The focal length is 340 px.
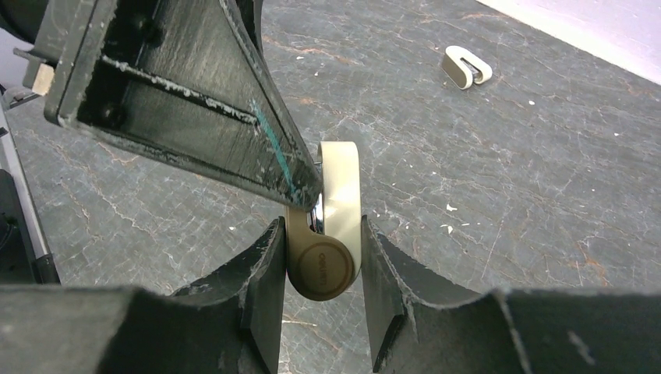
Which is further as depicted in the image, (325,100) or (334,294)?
(325,100)

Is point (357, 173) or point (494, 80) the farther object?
point (494, 80)

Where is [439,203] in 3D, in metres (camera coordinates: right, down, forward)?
(0.116, 0.016, 0.353)

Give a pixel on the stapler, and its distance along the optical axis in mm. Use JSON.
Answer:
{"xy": [337, 204], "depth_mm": 136}

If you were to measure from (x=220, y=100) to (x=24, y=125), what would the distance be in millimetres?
504

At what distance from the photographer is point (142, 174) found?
1.290 ft

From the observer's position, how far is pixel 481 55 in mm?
486

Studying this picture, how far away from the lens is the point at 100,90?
0.100 meters

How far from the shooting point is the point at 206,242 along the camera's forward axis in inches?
13.42

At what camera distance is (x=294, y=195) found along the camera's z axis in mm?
122

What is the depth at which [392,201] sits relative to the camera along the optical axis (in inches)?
14.06

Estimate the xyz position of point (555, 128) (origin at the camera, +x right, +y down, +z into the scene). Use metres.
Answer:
(0.273, -0.072, 0.403)

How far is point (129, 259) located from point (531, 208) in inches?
16.19

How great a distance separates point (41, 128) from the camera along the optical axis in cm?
44.4

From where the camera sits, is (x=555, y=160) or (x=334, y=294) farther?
(x=555, y=160)

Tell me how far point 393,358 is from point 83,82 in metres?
0.111

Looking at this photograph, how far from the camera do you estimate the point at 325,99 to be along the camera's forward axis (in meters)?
0.450

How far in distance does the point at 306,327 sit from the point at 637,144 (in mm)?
421
